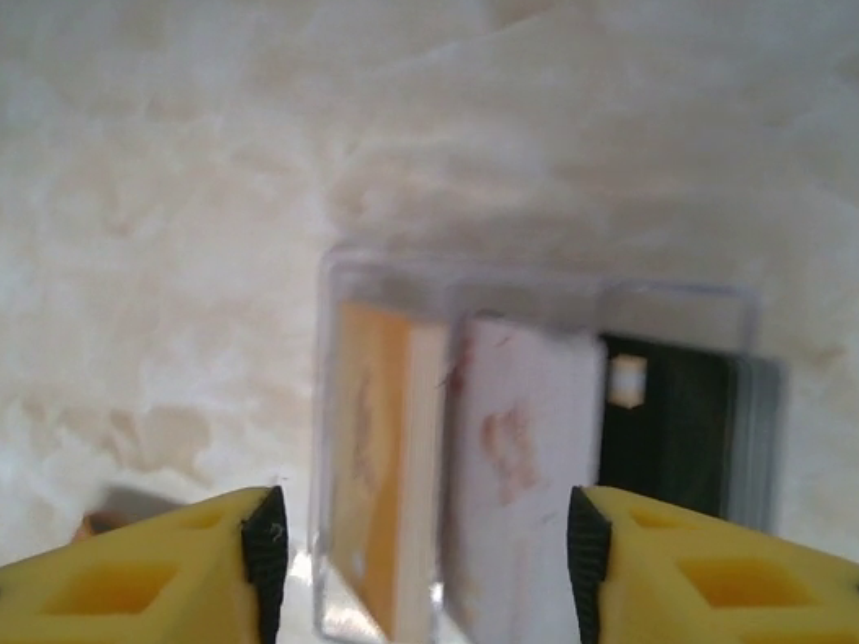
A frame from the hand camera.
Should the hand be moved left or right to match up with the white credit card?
right
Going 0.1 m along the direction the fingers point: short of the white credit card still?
No.
